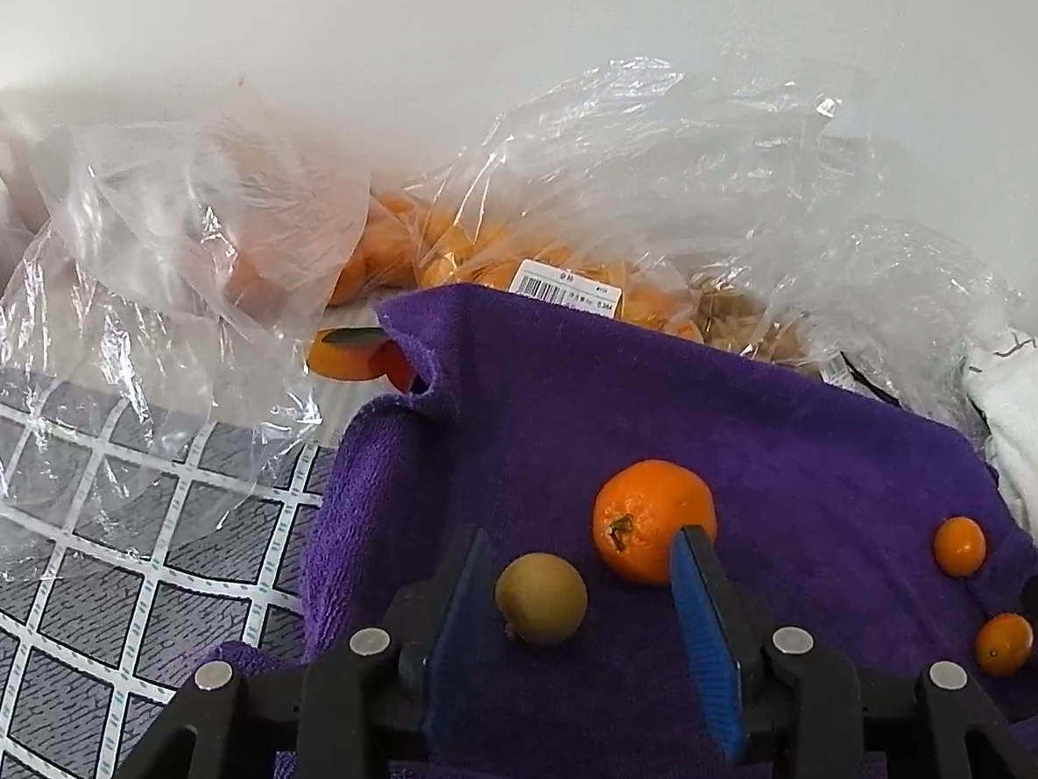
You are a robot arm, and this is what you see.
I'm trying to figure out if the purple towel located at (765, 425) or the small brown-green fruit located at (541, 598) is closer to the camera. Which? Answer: the small brown-green fruit
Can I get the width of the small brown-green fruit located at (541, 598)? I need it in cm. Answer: 2.5 cm
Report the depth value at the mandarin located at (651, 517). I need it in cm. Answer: 16.5 cm
